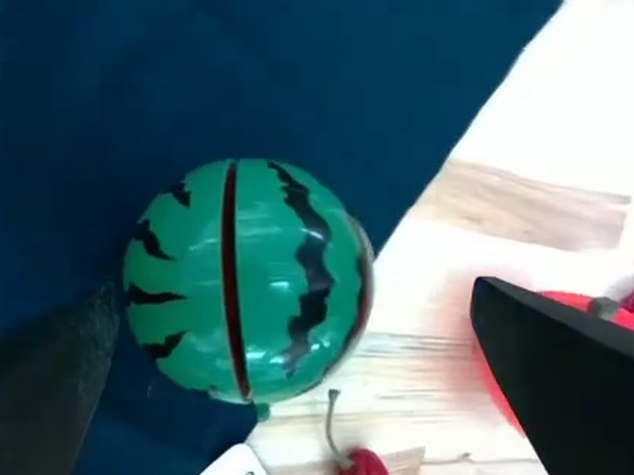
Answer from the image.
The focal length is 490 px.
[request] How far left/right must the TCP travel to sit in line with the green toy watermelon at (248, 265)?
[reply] 1.0 cm left
